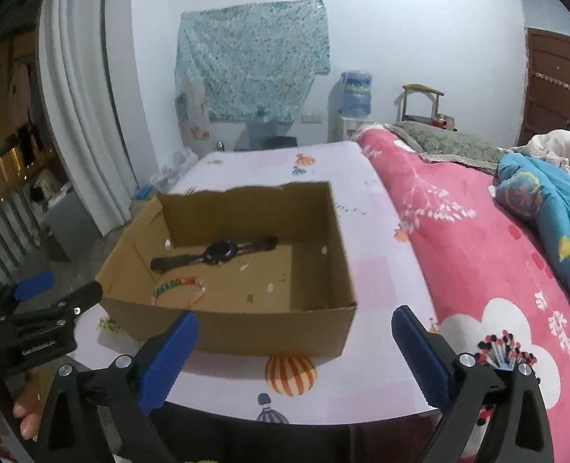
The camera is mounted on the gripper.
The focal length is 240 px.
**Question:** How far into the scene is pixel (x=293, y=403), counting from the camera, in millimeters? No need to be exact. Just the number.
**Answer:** 214

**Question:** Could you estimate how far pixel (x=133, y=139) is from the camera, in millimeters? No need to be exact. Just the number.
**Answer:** 1513

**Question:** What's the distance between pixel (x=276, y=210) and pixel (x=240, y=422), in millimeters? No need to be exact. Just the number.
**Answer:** 306

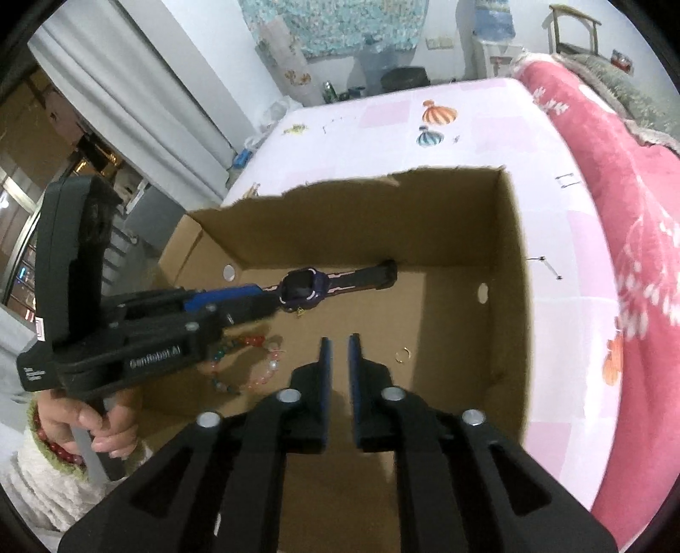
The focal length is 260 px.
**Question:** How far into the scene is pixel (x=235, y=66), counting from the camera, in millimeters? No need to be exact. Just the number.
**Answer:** 1135

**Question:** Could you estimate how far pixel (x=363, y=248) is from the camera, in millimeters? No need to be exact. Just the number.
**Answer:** 232

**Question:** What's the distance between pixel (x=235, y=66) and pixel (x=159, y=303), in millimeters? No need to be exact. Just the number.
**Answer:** 1761

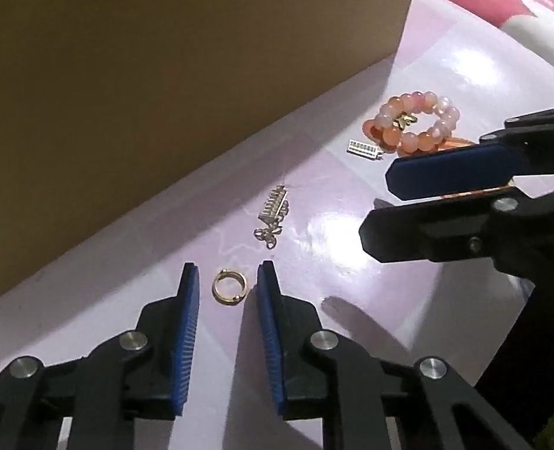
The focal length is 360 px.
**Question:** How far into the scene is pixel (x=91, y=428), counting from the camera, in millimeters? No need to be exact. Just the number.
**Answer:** 52

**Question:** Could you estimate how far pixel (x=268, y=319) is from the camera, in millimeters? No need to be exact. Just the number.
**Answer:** 92

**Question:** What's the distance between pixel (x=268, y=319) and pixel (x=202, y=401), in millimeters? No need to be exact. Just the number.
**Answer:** 43

